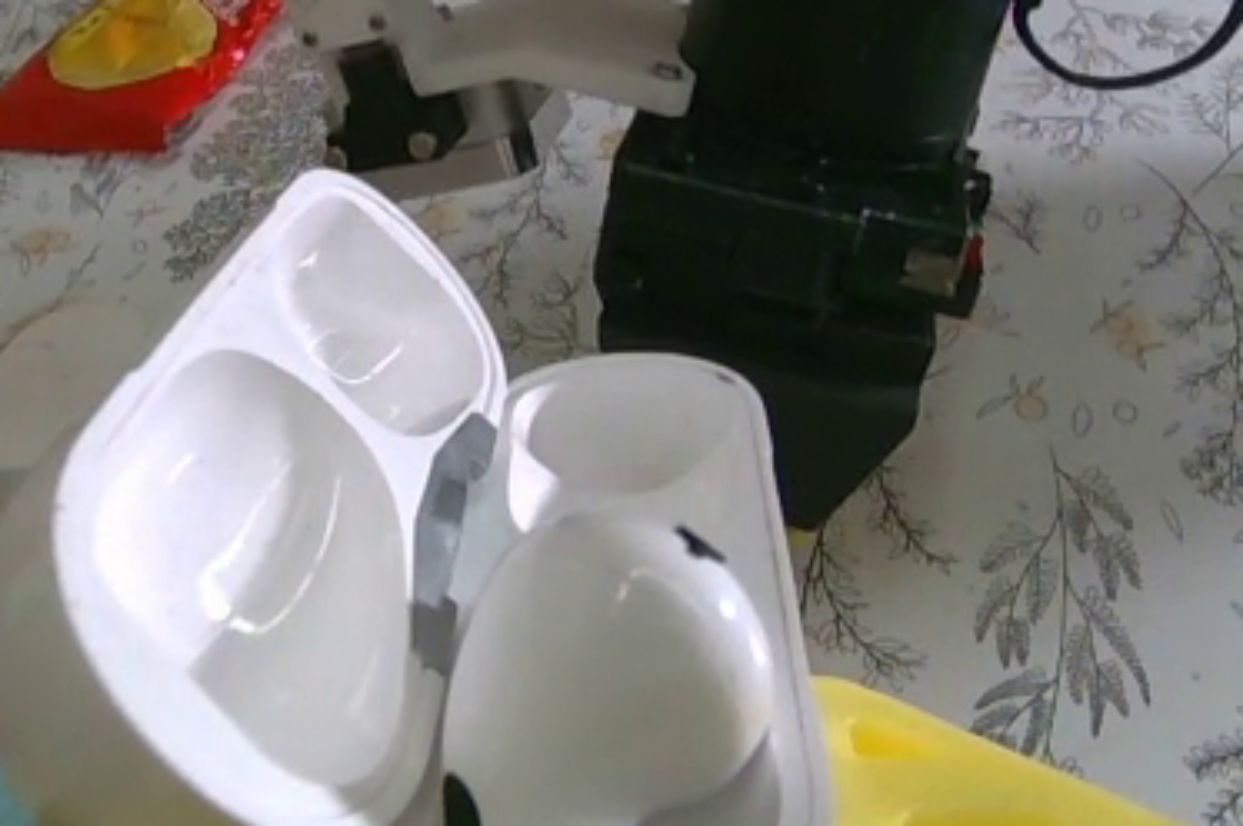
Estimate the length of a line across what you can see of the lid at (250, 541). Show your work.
Physical size ≈ 2.1 cm
Endpoints: (100, 409), (438, 706)
Apparent size = √((438 − 100)² + (706 − 409)²) = 450 px
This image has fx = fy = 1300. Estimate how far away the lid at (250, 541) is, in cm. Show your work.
Distance from the camera = focal length × physical size ÷ apparent size = 1300 × 2.1 ÷ 450 = 6.1 cm
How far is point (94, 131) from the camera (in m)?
0.447
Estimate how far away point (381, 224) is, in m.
0.096
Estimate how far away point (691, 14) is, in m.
0.239
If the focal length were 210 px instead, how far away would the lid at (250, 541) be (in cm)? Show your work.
Distance from the camera = focal length × physical size ÷ apparent size = 210 × 2.1 ÷ 450 = 1.0 cm
